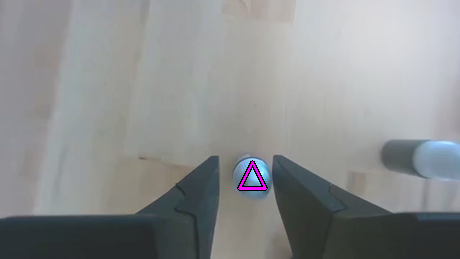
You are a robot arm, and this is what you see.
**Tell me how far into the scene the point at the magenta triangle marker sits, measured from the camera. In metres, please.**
About 0.100 m from the camera.

